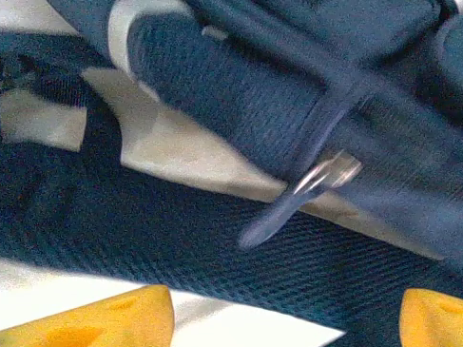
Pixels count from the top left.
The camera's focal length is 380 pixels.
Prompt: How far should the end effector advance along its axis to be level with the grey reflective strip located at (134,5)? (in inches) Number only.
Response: 3.6

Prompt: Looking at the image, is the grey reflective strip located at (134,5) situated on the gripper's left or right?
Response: left

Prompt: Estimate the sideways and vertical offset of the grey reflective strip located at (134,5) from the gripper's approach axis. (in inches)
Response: left: 2.4, up: 2.6

